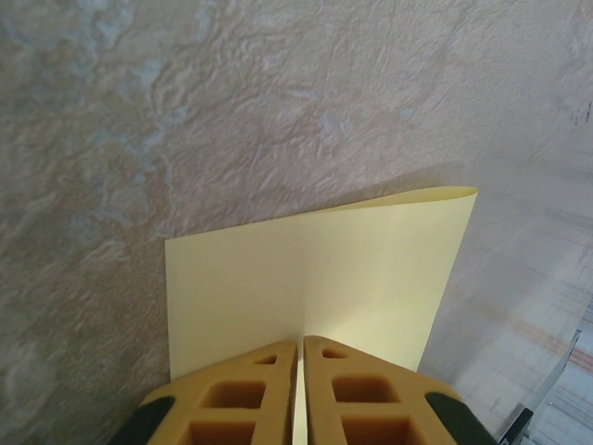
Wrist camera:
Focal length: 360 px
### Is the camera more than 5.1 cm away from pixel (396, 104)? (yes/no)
yes

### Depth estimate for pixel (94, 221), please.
approx. 5 cm

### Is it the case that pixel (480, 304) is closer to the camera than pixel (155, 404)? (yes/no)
no

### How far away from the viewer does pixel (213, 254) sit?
approx. 7 cm

